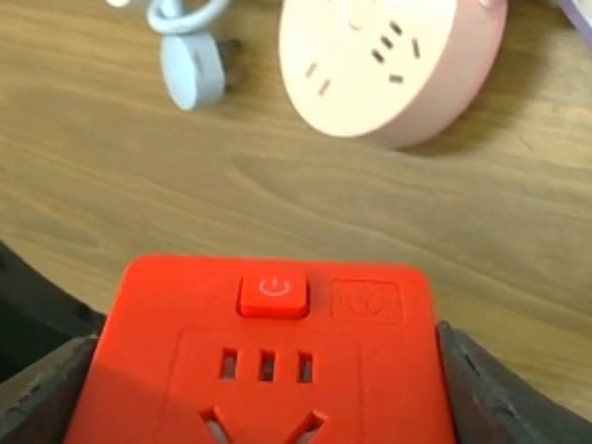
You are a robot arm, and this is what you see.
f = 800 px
(1) Could you estimate how far pixel (469, 114) is from the camera?
A. 339 mm
B. 218 mm
Solution: A
(2) distance from camera to pixel (203, 19)?
A. 846 mm
B. 362 mm
C. 554 mm
D. 237 mm
Solution: B
(3) How much distance separates the camera from pixel (479, 436)?
A. 61 mm
B. 106 mm
Solution: B
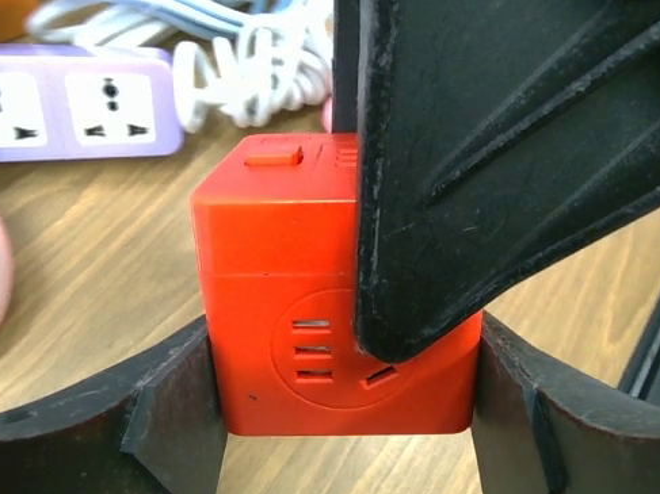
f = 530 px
(4) Could you estimate how far pixel (385, 283) is from the camera?
A. 93 mm
B. 64 mm
C. 44 mm
D. 136 mm
Solution: A
(5) distance from camera to pixel (610, 152)?
A. 81 mm
B. 50 mm
Solution: A
(6) How much distance separates the camera from pixel (190, 455)?
A. 404 mm
B. 209 mm
C. 108 mm
Solution: C
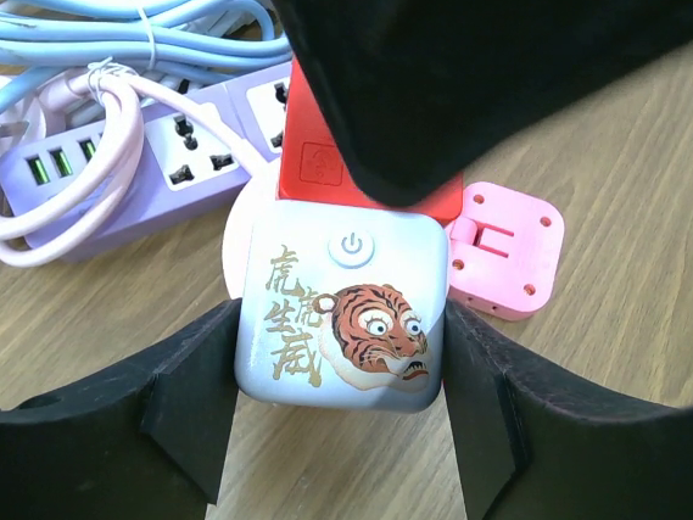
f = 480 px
(7) Could you estimate how far pixel (403, 419) is from the camera?
A. 426 mm
B. 304 mm
C. 217 mm
Solution: C
(8) distance from camera to pixel (85, 45)?
A. 150 mm
B. 103 mm
C. 220 mm
Solution: C
(9) How much distance separates the camera from pixel (512, 262)?
A. 766 mm
B. 233 mm
C. 422 mm
Solution: B
